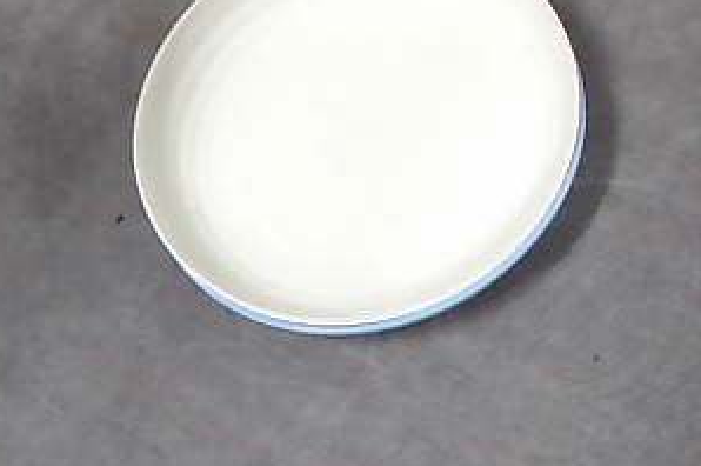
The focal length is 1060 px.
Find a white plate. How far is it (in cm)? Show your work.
Position in the image: (361, 109)
Endpoints: (155, 229), (561, 26)
Apparent span = sqrt((561 - 155)^2 + (229 - 26)^2) = 454 px
Actual span: about 20.1 cm
Distance from the camera = focal length * actual span / apparent span = 1060 * 20.1 / 454 = 46.9 cm
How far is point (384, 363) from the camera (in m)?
0.454
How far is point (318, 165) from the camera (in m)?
0.494
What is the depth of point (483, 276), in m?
0.435
